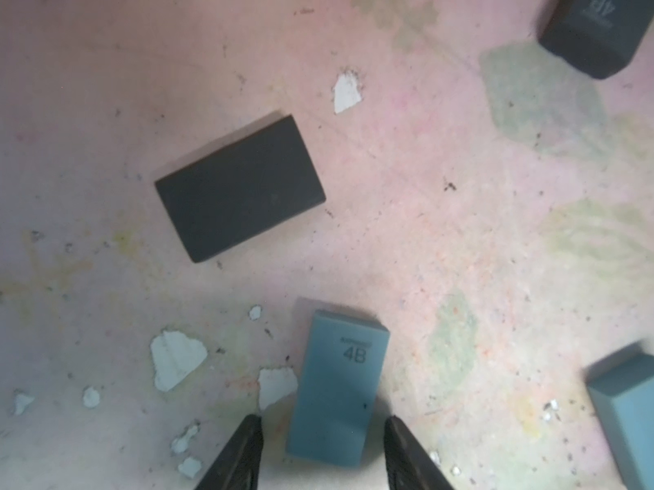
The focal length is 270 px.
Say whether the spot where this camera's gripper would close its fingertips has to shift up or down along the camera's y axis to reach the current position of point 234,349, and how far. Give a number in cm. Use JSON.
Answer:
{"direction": "up", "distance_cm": 2.2}

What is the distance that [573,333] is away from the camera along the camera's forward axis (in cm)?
9.4

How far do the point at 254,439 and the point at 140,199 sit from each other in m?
0.075

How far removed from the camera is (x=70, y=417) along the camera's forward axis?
0.088 m

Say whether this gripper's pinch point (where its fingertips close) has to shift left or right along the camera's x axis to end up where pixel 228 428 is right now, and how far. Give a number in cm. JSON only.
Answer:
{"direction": "left", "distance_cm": 3.3}

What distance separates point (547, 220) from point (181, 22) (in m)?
0.127

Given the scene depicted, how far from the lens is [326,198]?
0.260 ft

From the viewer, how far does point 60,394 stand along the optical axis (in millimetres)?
87

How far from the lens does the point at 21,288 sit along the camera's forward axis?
8.5 centimetres

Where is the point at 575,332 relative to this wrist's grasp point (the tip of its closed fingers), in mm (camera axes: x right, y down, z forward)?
(86, -26, 1)

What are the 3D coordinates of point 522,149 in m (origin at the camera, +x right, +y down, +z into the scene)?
(0.063, -0.029, 0.089)

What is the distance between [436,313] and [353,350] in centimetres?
3.1

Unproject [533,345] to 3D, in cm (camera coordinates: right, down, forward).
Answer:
(7.1, 3.2, 9.3)

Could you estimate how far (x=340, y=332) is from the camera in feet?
0.266

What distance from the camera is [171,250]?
0.282 feet

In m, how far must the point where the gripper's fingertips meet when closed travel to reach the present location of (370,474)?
0.026

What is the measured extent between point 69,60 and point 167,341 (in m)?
0.083

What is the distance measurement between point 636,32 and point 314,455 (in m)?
0.147

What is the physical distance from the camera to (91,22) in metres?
0.082

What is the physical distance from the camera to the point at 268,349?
8.9cm

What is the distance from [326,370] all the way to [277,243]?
0.129 ft

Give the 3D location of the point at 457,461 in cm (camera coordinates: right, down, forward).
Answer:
(4.6, 7.2, 9.4)
